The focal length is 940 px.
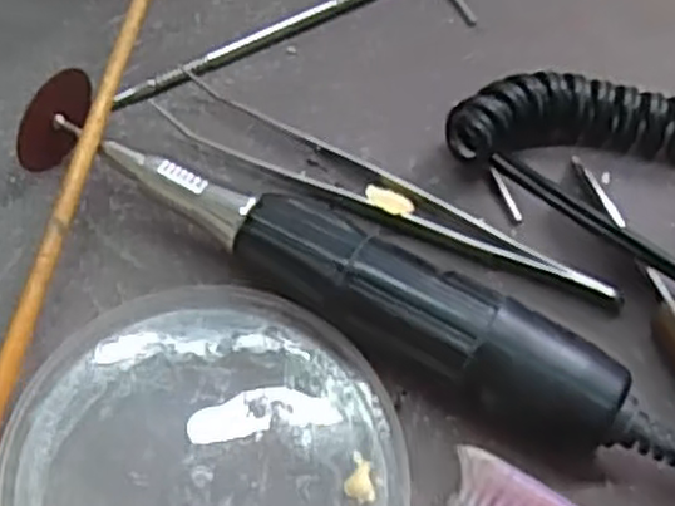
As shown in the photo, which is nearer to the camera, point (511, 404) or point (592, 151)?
point (511, 404)

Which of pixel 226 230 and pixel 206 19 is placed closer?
pixel 226 230

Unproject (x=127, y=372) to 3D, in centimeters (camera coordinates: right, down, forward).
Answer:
(-5.8, 3.3, 25.5)

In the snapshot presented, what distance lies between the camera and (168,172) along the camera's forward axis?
26.3cm

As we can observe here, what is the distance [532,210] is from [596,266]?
0.95 inches

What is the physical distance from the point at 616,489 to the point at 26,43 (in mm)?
228

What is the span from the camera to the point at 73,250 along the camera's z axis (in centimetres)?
27.5

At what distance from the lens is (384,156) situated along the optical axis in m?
0.29

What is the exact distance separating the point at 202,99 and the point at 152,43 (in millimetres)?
30

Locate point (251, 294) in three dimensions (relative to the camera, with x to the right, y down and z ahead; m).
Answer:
(-0.024, 0.012, 0.264)

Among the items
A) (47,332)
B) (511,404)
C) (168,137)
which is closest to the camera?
(511,404)

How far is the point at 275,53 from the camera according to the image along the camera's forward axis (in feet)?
1.00

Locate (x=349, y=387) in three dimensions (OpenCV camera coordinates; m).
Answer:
(0.003, 0.036, 0.253)

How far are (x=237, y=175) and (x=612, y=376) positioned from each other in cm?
12.2

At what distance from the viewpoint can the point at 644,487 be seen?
248 mm

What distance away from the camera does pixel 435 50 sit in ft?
1.01

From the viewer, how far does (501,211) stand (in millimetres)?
280

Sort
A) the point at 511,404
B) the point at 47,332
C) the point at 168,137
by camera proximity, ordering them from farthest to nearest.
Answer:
the point at 168,137 > the point at 47,332 > the point at 511,404

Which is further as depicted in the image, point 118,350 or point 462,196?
point 462,196

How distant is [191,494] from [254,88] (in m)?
0.13

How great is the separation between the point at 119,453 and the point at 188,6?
153 mm

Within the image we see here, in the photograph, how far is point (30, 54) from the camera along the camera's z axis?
30.7 cm

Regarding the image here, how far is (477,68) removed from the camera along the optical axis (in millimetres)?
306
